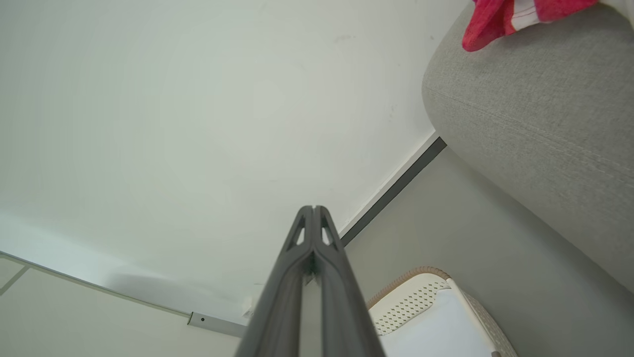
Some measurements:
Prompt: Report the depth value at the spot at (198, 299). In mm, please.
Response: 1073 mm.

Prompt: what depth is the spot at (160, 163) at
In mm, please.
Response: 700 mm.

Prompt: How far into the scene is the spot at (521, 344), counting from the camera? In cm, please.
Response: 38.6 cm.

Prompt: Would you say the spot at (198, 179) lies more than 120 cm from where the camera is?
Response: No.

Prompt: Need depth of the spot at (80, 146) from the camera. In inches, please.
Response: 25.5 in.

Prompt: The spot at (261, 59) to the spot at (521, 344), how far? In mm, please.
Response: 767 mm.

